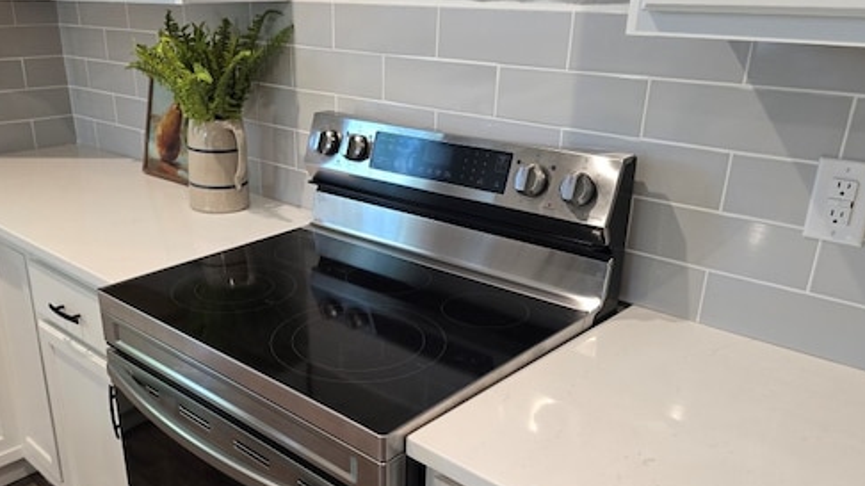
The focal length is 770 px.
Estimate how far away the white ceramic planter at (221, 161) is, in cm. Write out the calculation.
Edge pixels: (216, 120), (218, 213)
Real size ≈ 21.1 cm
Apparent size = √((218 - 216)² + (213 - 120)²) = 93 px
Distance = focal length × real size / apparent size = 770 × 21.1 / 93 = 174.7 cm
